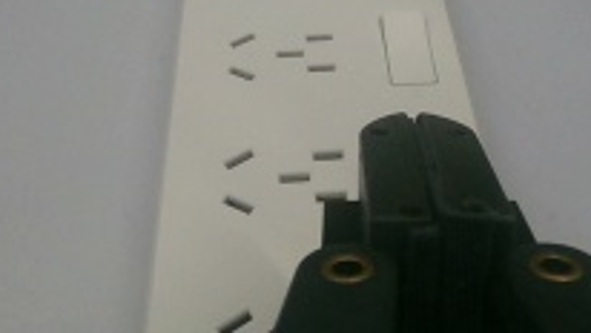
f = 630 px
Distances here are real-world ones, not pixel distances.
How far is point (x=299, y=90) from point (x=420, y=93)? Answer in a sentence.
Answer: Measured point to point, point (x=299, y=90) and point (x=420, y=93) are 3.5cm apart.
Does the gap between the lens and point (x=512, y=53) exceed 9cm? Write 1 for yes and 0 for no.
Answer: 1
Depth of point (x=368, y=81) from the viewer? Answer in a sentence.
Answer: The camera sees point (x=368, y=81) at a depth of 18.1cm.
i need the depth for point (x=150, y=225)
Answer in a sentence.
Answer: From where the picture was taken, point (x=150, y=225) is about 18.5cm away.
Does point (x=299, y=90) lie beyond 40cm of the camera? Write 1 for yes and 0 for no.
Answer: 0
